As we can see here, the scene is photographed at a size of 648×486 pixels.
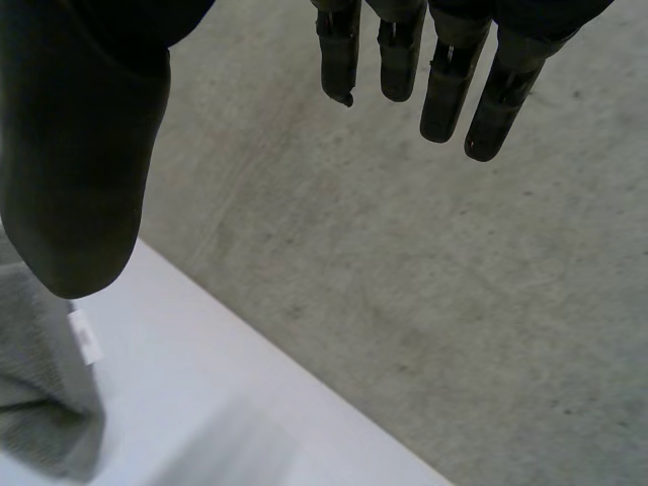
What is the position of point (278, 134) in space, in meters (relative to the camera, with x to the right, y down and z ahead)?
(-0.070, -0.179, 0.678)

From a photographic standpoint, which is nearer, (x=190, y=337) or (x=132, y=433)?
(x=132, y=433)

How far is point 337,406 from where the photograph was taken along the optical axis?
0.654 metres

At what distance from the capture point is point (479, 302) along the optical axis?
2.037 ft

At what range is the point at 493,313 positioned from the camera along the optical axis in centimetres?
61.7

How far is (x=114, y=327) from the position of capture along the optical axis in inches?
20.57

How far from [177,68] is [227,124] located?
5.50 inches

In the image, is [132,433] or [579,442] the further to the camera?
[579,442]

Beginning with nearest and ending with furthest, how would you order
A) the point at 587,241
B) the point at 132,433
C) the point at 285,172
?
the point at 132,433 < the point at 587,241 < the point at 285,172

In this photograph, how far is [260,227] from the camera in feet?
2.298

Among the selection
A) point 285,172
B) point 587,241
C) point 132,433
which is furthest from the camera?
point 285,172

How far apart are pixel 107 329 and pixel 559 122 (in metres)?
0.679

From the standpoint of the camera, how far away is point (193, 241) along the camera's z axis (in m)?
0.733

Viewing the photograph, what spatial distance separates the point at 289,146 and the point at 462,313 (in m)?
0.393

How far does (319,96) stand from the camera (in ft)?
2.151

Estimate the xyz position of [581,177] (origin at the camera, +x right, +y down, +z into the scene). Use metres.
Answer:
(0.370, -0.088, 0.559)

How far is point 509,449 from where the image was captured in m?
0.633

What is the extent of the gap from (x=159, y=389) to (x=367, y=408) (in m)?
0.361

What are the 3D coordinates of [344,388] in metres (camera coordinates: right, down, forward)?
(0.042, 0.257, 0.689)

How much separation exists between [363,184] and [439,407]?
38.7 centimetres

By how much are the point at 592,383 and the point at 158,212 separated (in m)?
0.774

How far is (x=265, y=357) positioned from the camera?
2.149 ft

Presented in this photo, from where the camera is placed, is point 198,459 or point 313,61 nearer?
point 198,459
